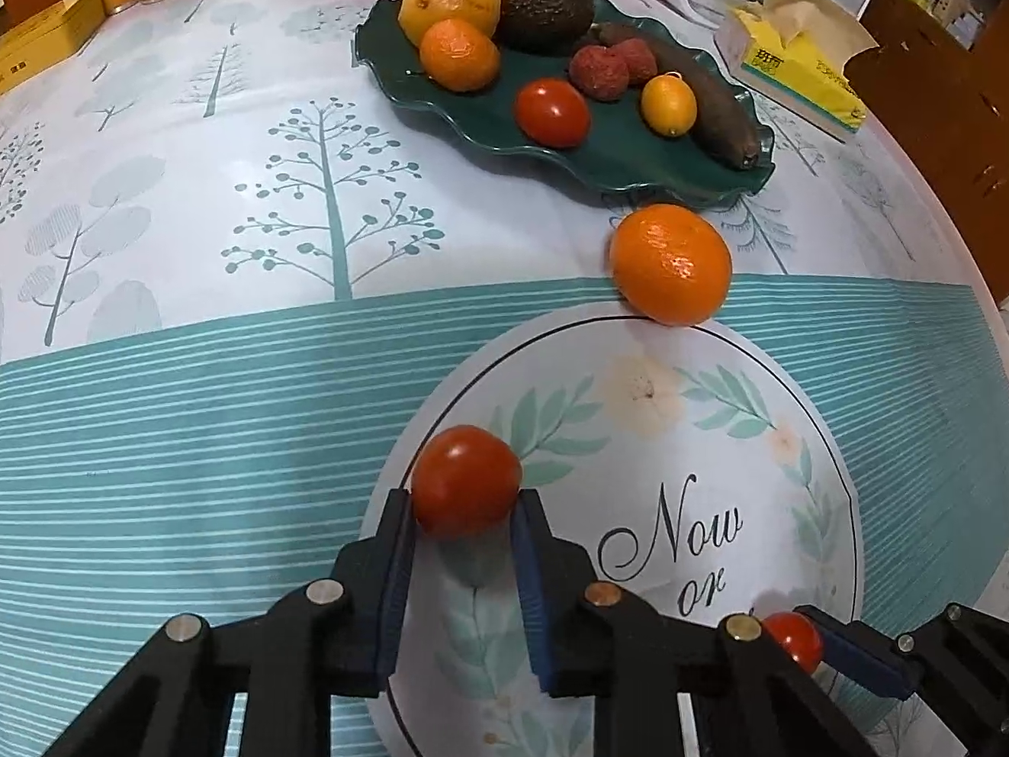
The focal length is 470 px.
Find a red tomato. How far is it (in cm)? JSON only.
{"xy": [467, 477], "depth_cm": 11.2}
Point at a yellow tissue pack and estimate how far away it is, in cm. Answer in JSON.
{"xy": [769, 53], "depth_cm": 24.2}
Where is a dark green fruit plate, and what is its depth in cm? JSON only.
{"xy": [620, 156], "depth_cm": 19.5}
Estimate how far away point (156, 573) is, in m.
0.113
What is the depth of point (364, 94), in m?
0.205
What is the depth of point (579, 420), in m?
0.147
